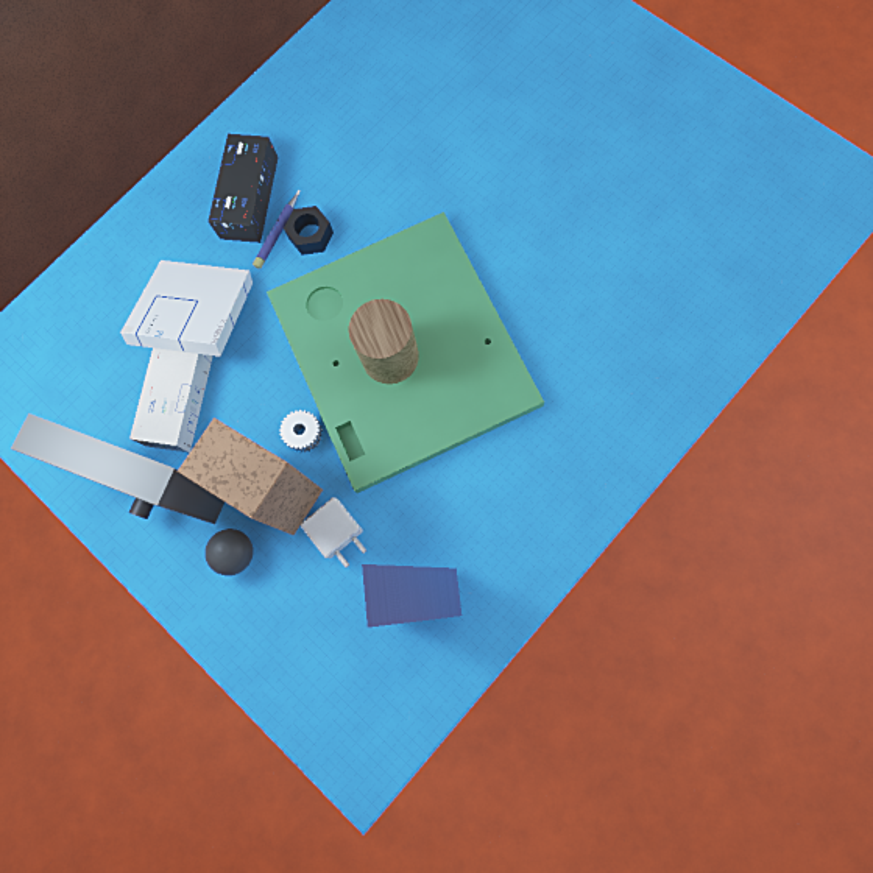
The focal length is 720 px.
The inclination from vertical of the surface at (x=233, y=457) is 90°.
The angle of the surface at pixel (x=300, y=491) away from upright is 0°.
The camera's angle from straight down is 14°.
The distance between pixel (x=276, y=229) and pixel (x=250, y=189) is 4 centimetres.
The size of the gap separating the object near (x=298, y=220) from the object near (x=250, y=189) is 3 centimetres.
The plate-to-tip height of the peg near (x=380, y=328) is 7 centimetres.
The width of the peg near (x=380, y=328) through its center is 5 centimetres.
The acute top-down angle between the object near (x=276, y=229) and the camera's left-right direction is 65°.
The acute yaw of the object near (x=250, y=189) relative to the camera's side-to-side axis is 82°.
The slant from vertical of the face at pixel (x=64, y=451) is 90°.
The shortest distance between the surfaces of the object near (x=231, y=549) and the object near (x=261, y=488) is 2 centimetres.
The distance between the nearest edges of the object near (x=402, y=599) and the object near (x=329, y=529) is 3 centimetres.
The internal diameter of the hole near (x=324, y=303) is 3 centimetres.
